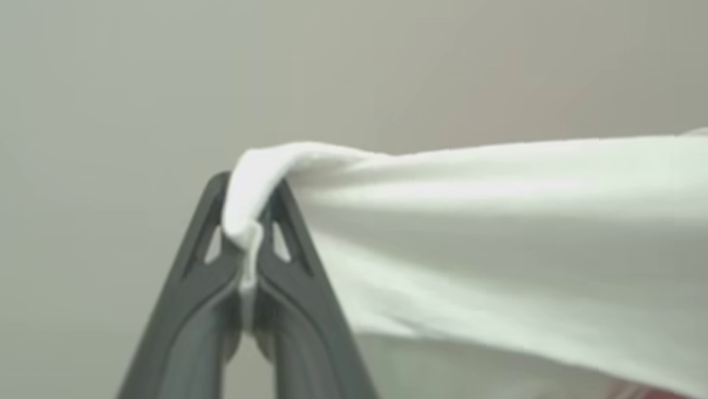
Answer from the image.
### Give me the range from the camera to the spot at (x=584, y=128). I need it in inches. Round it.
16 in

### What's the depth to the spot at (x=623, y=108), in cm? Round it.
41 cm

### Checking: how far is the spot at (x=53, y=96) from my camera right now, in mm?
332 mm

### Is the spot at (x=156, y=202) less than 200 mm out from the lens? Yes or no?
no

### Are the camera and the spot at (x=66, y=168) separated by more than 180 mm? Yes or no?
yes

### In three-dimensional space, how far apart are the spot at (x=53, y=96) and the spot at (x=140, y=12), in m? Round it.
0.08 m

